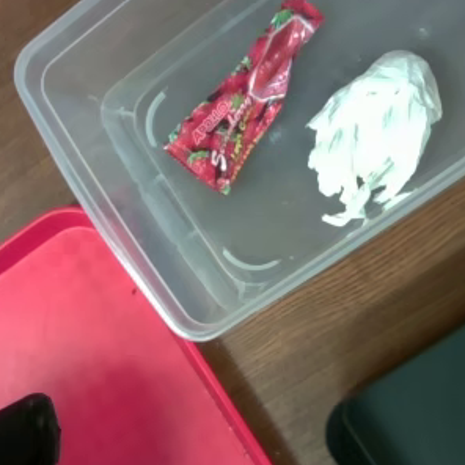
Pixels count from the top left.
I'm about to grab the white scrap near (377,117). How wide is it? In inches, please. It measures about 3.7 inches.
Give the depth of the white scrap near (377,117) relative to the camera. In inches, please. About 12.4 inches from the camera.
